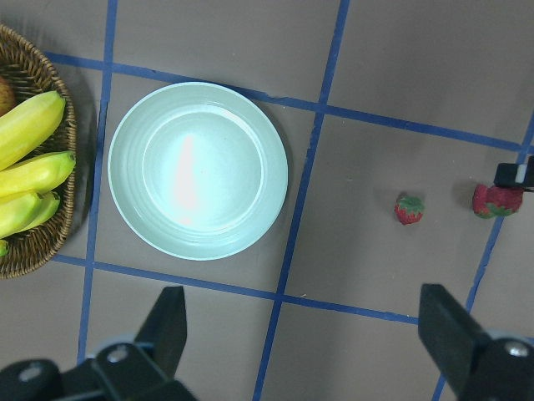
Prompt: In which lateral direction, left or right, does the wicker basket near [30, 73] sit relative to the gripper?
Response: left

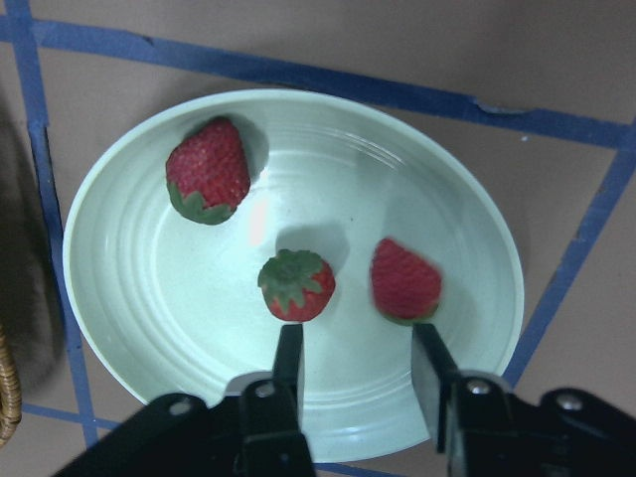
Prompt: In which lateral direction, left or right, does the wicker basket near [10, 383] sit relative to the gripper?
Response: left

